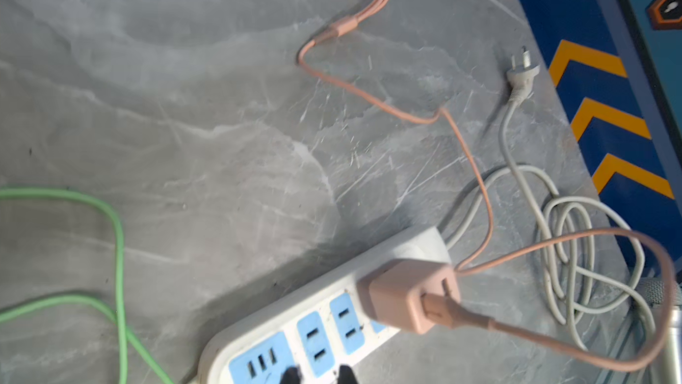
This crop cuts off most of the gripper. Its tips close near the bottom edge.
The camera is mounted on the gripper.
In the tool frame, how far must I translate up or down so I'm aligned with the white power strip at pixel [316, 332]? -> down by 7.2cm
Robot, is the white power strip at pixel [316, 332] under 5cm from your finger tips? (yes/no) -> no
